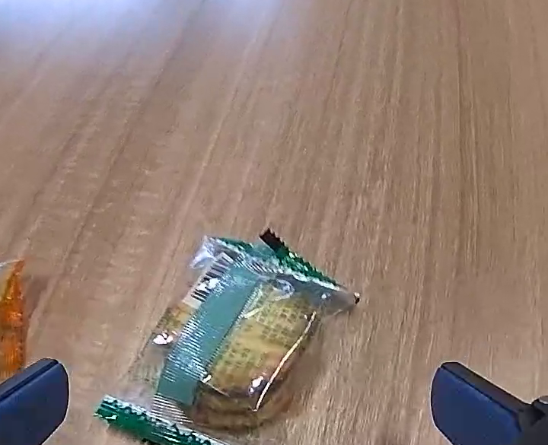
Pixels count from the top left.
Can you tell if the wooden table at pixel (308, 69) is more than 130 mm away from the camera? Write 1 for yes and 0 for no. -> 1
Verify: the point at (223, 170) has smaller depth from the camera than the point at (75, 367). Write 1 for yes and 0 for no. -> 0
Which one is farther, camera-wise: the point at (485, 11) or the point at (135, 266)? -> The point at (485, 11) is further away.
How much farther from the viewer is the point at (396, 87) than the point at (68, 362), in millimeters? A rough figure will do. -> Close to 81 mm.
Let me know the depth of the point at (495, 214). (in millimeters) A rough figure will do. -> 232 mm from the camera.
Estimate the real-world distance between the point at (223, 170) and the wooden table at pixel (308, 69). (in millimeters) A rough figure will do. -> It's about 83 mm.
